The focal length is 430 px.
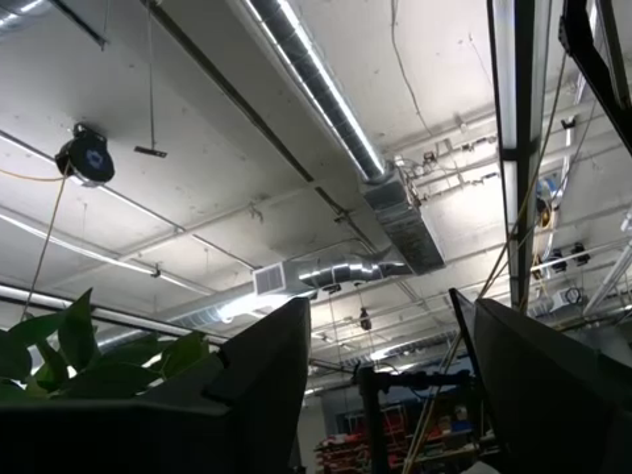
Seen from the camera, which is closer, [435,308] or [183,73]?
[183,73]

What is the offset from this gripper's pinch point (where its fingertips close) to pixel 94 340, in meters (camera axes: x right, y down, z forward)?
(-0.114, 0.024, 0.081)

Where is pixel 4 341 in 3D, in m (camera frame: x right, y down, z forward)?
(-0.112, 0.038, 0.163)

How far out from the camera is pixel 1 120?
2.383m

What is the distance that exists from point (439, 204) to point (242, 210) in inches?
61.36

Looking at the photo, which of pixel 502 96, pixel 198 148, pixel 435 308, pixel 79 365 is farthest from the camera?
pixel 435 308

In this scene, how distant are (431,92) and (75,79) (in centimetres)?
188.9

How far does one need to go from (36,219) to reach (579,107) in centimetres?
374.7

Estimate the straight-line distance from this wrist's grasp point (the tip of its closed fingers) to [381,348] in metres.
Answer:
5.827

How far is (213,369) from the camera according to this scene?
0.070 metres

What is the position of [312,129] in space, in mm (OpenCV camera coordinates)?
(-15, -666, 2669)

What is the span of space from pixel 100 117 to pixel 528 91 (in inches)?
85.49

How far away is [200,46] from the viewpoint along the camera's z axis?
2.125 meters

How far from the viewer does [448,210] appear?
136.96 inches

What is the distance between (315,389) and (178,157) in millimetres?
3722

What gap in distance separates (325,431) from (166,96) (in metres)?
4.476

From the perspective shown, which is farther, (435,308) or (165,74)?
(435,308)

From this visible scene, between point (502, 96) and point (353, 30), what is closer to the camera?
point (502, 96)

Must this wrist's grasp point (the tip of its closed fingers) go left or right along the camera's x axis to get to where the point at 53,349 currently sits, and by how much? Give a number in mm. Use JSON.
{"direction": "left", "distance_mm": 126}

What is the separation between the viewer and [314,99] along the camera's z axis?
201.5 centimetres

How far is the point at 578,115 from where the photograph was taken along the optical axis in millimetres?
2726

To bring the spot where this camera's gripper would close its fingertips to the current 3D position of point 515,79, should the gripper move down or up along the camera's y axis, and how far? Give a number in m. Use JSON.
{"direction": "up", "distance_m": 0.642}

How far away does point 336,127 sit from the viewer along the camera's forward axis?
2.211m

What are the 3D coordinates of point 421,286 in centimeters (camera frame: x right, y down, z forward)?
(121.8, 56.5, 479.1)

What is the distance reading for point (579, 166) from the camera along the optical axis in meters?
3.226

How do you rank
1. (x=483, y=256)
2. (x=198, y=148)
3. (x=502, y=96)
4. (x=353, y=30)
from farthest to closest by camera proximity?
(x=483, y=256)
(x=198, y=148)
(x=353, y=30)
(x=502, y=96)

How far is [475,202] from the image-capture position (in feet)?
11.209
